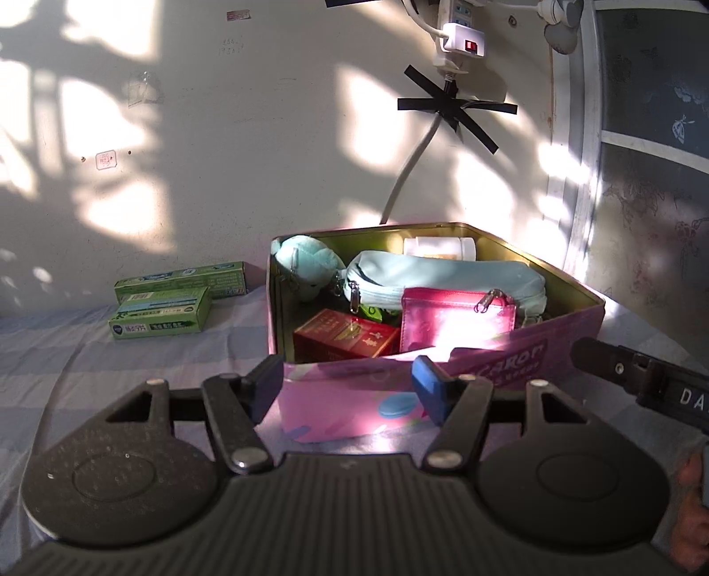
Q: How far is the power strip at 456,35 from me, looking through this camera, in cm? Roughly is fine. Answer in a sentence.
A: The distance from the camera to the power strip at 456,35 is 33 centimetres.
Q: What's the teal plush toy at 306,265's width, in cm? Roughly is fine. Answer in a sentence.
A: For the teal plush toy at 306,265, the width is 5 centimetres.
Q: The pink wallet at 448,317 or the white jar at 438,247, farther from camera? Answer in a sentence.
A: Between the pink wallet at 448,317 and the white jar at 438,247, the more distant from the lens is the white jar.
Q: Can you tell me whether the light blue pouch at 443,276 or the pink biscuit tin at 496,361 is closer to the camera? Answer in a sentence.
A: Of the light blue pouch at 443,276 and the pink biscuit tin at 496,361, the lower depth value goes to the pink biscuit tin.
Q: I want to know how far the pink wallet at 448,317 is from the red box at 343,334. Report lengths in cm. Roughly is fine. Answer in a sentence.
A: The Euclidean distance from the pink wallet at 448,317 to the red box at 343,334 measures 10 centimetres.
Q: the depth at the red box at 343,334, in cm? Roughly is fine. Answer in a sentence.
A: The distance between the lens and the red box at 343,334 is 30 centimetres.
